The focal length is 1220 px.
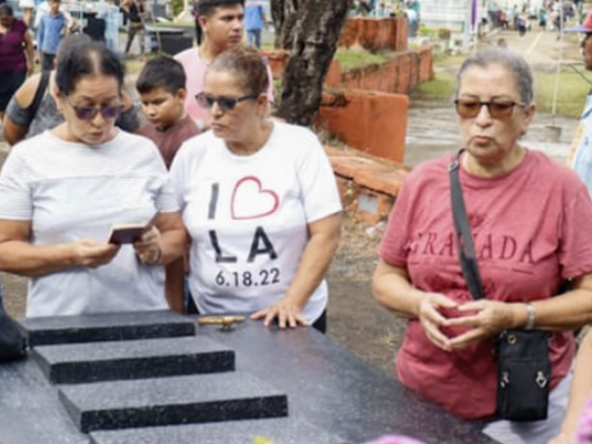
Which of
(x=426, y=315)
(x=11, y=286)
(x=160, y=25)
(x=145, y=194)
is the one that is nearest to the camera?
(x=426, y=315)

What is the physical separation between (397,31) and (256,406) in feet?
75.1

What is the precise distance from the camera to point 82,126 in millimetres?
3449

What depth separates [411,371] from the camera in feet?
9.97

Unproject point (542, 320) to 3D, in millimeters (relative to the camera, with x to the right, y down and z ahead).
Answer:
(566, 227, 2845)

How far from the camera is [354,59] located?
20564 millimetres

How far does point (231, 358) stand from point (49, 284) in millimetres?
839

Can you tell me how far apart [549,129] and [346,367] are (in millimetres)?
14885

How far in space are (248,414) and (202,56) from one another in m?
2.90

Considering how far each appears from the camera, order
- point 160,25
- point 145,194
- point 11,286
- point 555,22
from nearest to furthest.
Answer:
point 145,194, point 11,286, point 160,25, point 555,22

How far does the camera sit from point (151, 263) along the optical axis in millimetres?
3561

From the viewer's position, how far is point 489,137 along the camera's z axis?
2883 mm

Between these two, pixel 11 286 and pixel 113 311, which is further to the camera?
pixel 11 286

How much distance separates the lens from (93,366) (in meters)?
2.83

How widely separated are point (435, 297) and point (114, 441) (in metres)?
0.90

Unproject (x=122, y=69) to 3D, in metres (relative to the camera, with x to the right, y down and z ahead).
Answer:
(-0.51, -0.45, 3.57)

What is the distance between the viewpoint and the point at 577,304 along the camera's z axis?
286 cm

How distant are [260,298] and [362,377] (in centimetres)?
68

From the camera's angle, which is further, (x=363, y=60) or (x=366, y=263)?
(x=363, y=60)

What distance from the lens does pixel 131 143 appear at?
355cm

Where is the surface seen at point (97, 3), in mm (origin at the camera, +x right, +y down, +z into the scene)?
(-5193, -5718, 31886)

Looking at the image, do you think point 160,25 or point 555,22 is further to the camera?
point 555,22

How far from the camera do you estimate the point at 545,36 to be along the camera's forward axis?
59.6 meters
